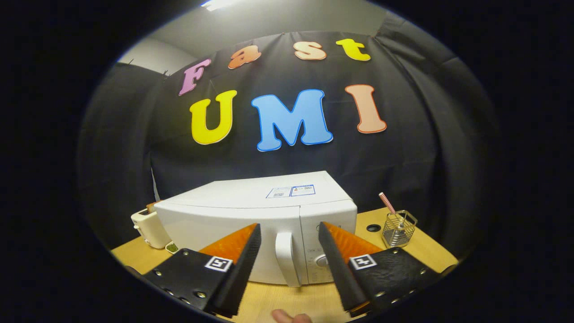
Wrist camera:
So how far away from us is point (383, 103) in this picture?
About 53.7 centimeters

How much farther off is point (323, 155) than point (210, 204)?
About 38.4 centimeters

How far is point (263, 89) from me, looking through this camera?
About 61.7 centimeters

